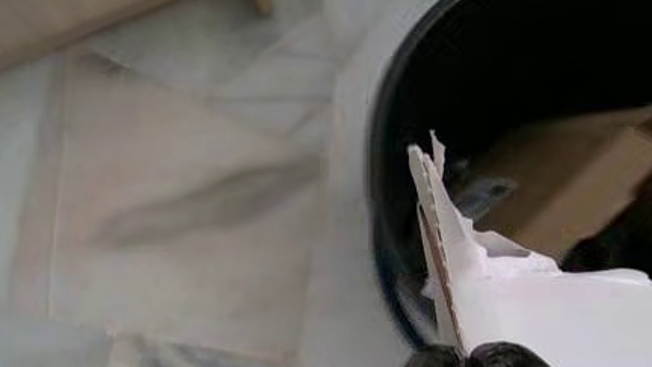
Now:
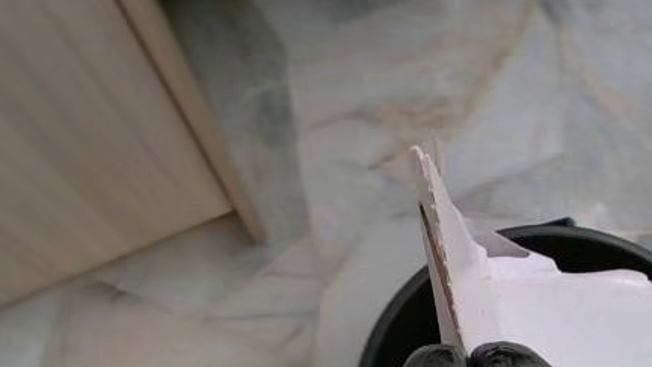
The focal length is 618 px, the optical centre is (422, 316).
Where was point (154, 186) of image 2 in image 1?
out of view
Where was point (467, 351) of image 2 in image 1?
moved
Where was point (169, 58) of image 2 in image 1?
out of view
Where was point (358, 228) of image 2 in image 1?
[377, 5]
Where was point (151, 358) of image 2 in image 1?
[152, 140]
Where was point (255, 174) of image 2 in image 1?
out of view
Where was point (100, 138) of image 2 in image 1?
out of view
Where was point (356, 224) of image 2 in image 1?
[376, 0]
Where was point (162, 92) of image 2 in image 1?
out of view
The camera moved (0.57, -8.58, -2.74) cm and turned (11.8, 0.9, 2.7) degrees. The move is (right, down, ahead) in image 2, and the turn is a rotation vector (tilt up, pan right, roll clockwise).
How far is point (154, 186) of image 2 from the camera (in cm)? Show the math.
Same point in image 1: out of view, so can't triangulate
Estimated depth ≈ 56.9 cm
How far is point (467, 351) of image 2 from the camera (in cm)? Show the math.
Same point in image 1: it moved, so can't triangulate
Estimated depth ≈ 12.9 cm
